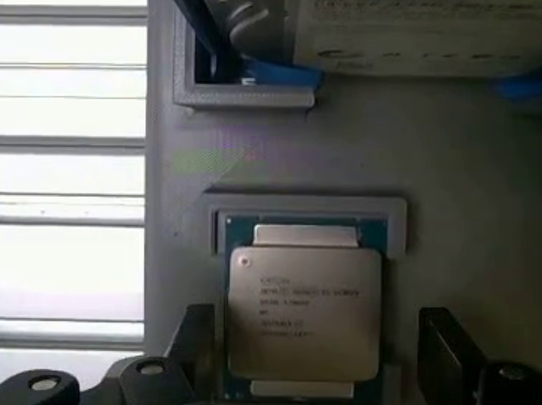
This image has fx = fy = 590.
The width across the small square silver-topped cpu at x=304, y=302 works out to 4.1 cm.
